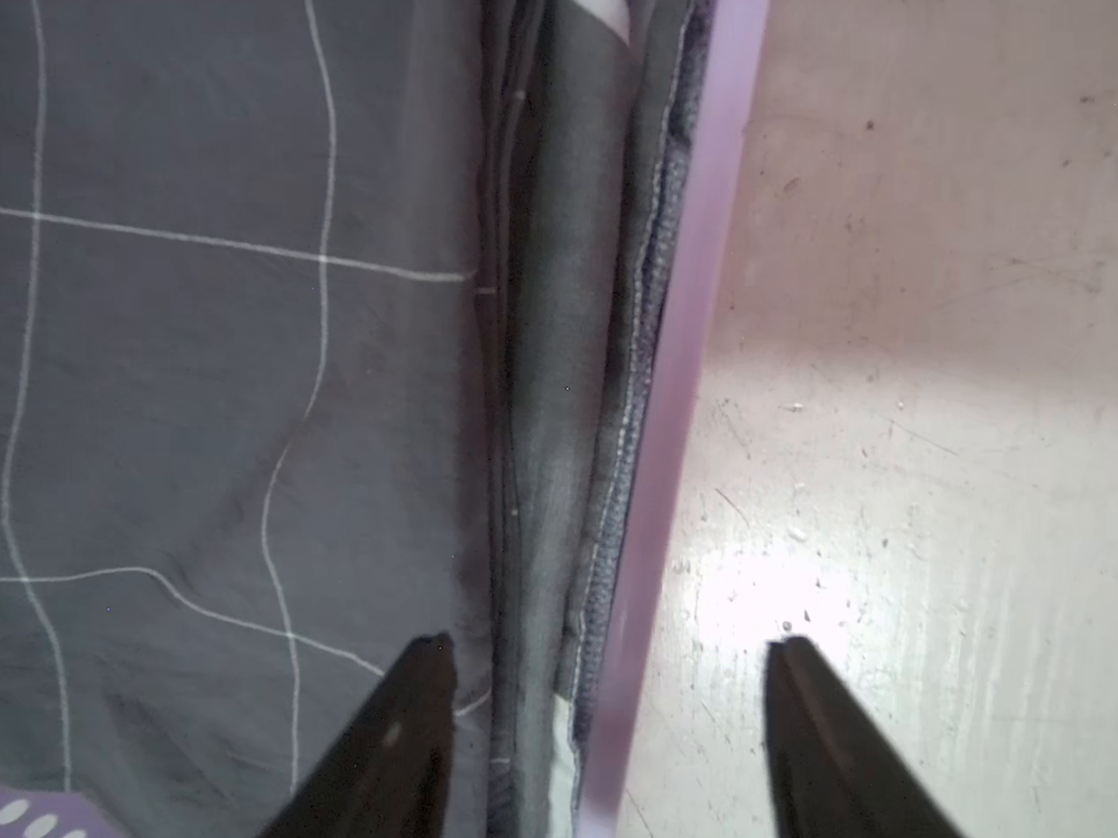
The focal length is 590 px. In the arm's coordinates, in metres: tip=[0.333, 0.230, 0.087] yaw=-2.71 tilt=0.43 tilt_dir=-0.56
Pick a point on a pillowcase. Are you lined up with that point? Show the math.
Pillowcase: at (168, 320)
Going straight down, the gripper lands at: (632, 670)
Gap right in the image ≈ -0.120 m
Gap up in the image ≈ 0.049 m
Image right, in the arm's axes = (cos(yaw), sin(yaw)) = (cos(-2.71), sin(-2.71)) = (-0.908, -0.418)
Image up, in the arm's axes = (-sin(yaw), cos(yaw)) = (0.418, -0.908)
Move = gap right · image right + gap up · image up = -0.120 · (-0.908, -0.418) + 0.049 · (0.418, -0.908) = (0.129, 0.006) m
Target = tip + move = (0.333, 0.230) + (0.129, 0.006) = (0.462, 0.236) m
Length of the move = √(0.129² + 0.006²) = 0.129 m
Lined up (within 0.02 m)? 0.129 ≥ 0.02, so no
